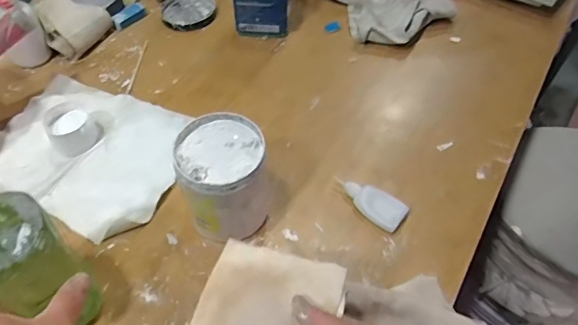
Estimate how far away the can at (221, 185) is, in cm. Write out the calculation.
Opposite edges: (221, 112), (221, 242)
Real span ≈ 14.8 cm
Span in the image = 242 - 112 = 130 px
Focal length ≈ 450 px
Depth = focal length × real span / span in the image = 450 × 14.8 / 130 = 51.2 cm
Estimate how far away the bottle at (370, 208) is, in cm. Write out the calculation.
Opposite edges: (337, 180), (403, 220)
Real span ≈ 9.4 cm
Span in the image = √((403 - 337)² + (220 - 180)²) = 77 px
Depth = focal length × real span / span in the image = 450 × 9.4 / 77 = 54.9 cm
